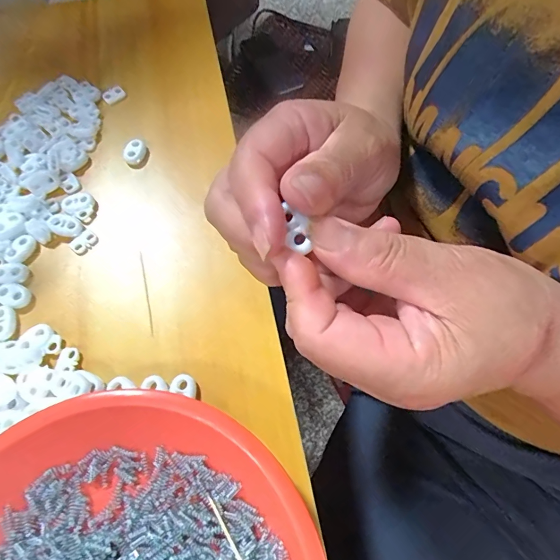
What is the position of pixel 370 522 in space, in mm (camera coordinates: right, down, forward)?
(64, 173, 267)

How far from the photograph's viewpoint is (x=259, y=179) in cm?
14.0

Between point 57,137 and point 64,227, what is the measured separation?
91 mm

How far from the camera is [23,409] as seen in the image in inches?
8.20

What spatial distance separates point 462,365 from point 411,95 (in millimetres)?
163

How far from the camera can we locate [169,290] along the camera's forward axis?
0.814 ft

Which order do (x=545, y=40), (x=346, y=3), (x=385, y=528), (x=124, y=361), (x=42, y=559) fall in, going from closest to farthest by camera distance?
(x=545, y=40) → (x=42, y=559) → (x=124, y=361) → (x=385, y=528) → (x=346, y=3)

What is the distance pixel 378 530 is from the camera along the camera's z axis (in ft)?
0.865

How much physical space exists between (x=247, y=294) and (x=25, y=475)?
15.0 centimetres

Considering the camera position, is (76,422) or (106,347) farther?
(106,347)

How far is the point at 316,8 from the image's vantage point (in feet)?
4.090

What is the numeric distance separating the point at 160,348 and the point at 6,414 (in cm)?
8.7

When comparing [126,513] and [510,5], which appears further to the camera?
[126,513]

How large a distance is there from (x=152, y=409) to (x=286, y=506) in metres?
0.081

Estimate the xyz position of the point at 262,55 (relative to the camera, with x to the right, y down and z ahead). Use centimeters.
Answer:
(-2.8, -36.4, 61.1)

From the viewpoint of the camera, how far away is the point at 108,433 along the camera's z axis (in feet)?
0.646

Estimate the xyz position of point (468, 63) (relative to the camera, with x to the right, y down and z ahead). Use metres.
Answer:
(0.090, -0.104, 0.180)

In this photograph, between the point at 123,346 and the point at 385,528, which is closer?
the point at 123,346

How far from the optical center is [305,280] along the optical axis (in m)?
0.135

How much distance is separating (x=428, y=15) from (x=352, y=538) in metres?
0.333

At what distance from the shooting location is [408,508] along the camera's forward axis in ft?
0.876

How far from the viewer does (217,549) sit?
0.181 meters

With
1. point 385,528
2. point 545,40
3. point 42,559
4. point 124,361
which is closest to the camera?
point 545,40
